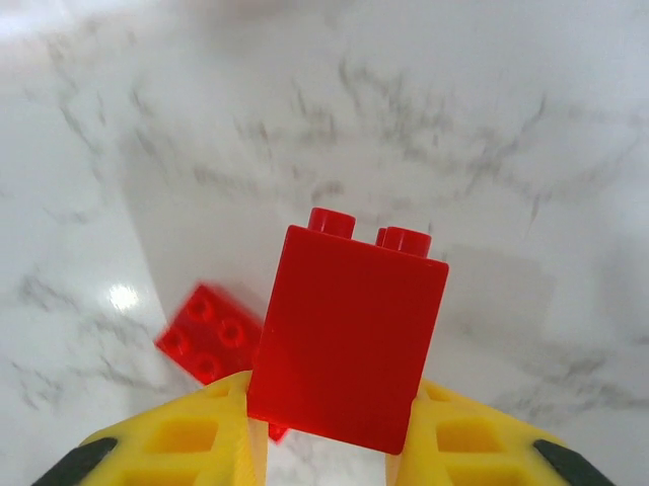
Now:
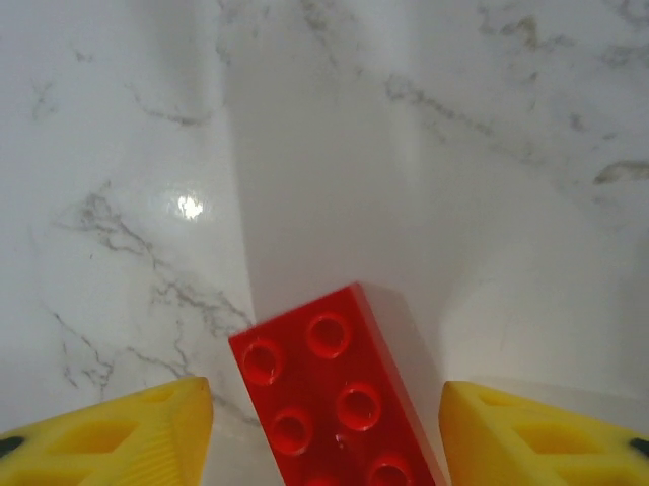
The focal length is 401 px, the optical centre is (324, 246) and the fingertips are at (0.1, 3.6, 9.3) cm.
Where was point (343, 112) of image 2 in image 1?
[176, 195]
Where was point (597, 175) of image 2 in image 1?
[312, 196]
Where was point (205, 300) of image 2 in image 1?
[116, 325]
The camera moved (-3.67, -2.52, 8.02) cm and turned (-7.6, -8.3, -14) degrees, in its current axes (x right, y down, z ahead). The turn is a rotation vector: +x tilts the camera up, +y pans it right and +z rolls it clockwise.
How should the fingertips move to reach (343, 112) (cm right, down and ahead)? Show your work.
In image 1: (176, 195)
Lens distortion: small
With the camera's turn undone = (176, 195) rotated by (7.6, 8.3, 14) degrees = (258, 116)
Parallax in x = 258 - 343 = -85 px
Pixels from centre = 258 - 324 = -66 px
Depth = (focal length * move right - pixels from centre * move ahead) / parallax = (401 * (-3.67) - (-66) * 8.02) / (-85) = (-1471.67 - (-529.32)) / (-85) = -942.35 / (-85) = 11.1 cm
Right of the camera = (x - centre x) * depth / focal length = (343 - 324) * 11.1 / 401 = 0.5 cm
Down from the camera = (y - centre y) * depth / focal length = (112 - 246) * 11.1 / 401 = -3.7 cm
From the fingertips = (right, down, depth) - fingertips = (0.5, -3.7, 11.1) - (0.1, 3.6, 9.3) = (0.4, -7.3, 1.8) cm
Between the fingers? no
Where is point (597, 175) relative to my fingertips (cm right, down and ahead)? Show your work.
In image 1: (312, 196)
Lens distortion: small
With the camera's turn undone = (312, 196) rotated by (7.6, 8.3, 14) degrees = (390, 146)
Parallax in x = 390 - 597 = -207 px
Pixels from centre = 390 - 324 = 66 px
Depth = (focal length * move right - pixels from centre * move ahead) / parallax = (401 * (-3.67) - 66 * 8.02) / (-207) = (-1471.67 - 529.32) / (-207) = -2000.99 / (-207) = 9.7 cm
Right of the camera = (x - centre x) * depth / focal length = (597 - 324) * 9.7 / 401 = 6.6 cm
Down from the camera = (y - centre y) * depth / focal length = (175 - 246) * 9.7 / 401 = -1.7 cm
From the fingertips = (right, down, depth) - fingertips = (6.6, -1.7, 9.7) - (0.1, 3.6, 9.3) = (6.5, -5.3, 0.4) cm
Between the fingers? no
